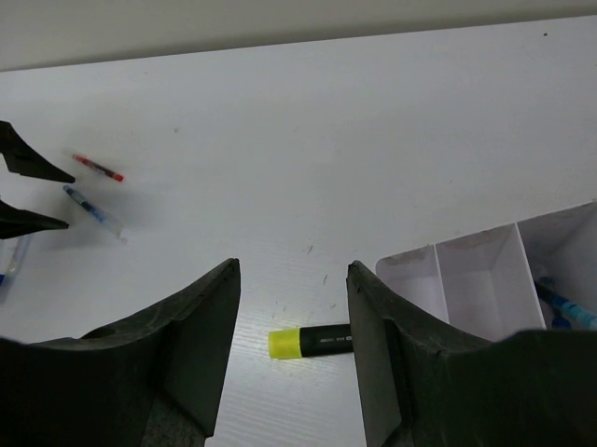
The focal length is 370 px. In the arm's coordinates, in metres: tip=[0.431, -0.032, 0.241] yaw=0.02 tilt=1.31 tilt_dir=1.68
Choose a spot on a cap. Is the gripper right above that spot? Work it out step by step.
Cap: at (284, 342)
Spot straight below the gripper: (369, 335)
Offset right in the image: about -0.078 m
Offset up in the image: about -0.006 m
Image right, in the arm's axes = (cos(yaw), sin(yaw)) = (cos(0.02), sin(0.02)) = (1.000, 0.020)
Image up, in the arm's axes = (-sin(yaw), cos(yaw)) = (-0.020, 1.000)
Move = offset right * image right + offset up * image up = -0.078 * (1.000, 0.020) + (-0.006) * (-0.020, 1.000) = (-0.078, -0.008) m
Target = tip + move = (0.431, -0.032) + (-0.078, -0.008) = (0.353, -0.040) m
Distance to move = sqrt((-0.078)^2 + (-0.008)^2) = 0.078 m
Lined up (within 0.02 m)? 0.078 >= 0.02, so no
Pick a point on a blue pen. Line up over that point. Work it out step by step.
Blue pen: at (110, 223)
Spot straight below the gripper: (369, 335)
Offset right in the image: about -0.339 m
Offset up in the image: about 0.153 m
Image right, in the arm's axes = (cos(yaw), sin(yaw)) = (cos(0.02), sin(0.02)) = (1.000, 0.020)
Image up, in the arm's axes = (-sin(yaw), cos(yaw)) = (-0.020, 1.000)
Move = offset right * image right + offset up * image up = -0.339 * (1.000, 0.020) + 0.153 * (-0.020, 1.000) = (-0.342, 0.146) m
Target = tip + move = (0.431, -0.032) + (-0.342, 0.146) = (0.089, 0.114) m
Distance to move = sqrt((-0.342)^2 + 0.146^2) = 0.372 m
Lined up before the move (within 0.02 m)? 0.372 >= 0.02, so no
